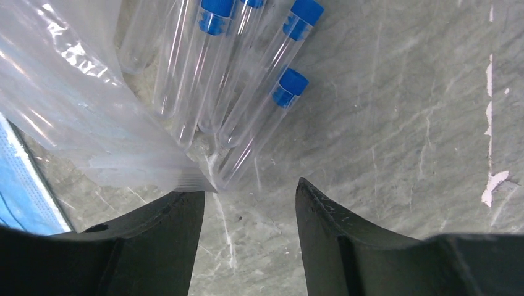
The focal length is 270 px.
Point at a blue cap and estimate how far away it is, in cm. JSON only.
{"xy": [293, 81], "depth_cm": 13.1}
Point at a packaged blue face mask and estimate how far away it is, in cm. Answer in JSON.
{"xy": [31, 215], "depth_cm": 18.6}
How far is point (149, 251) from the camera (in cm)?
7.4
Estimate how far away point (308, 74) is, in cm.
13.7
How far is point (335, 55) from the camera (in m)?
0.132
